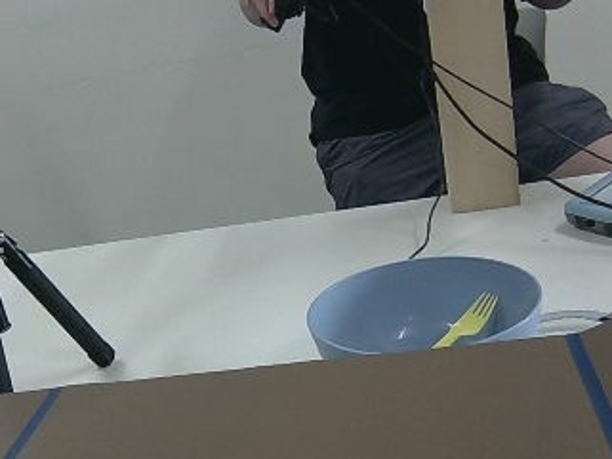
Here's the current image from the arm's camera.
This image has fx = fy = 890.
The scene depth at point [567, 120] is 152.6 cm.
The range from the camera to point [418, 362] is 63.8 cm.
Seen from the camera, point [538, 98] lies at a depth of 156.4 cm.
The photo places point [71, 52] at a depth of 246.9 cm.
